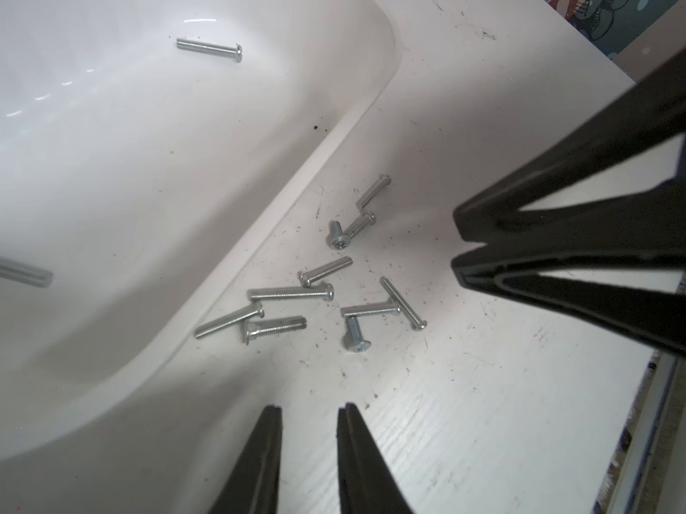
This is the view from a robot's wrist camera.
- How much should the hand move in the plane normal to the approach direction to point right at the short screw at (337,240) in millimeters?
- 15 mm right, 17 mm up
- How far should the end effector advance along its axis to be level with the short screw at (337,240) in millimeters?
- about 92 mm
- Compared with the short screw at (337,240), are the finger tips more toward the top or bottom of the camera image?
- bottom
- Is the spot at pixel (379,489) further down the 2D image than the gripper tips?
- yes
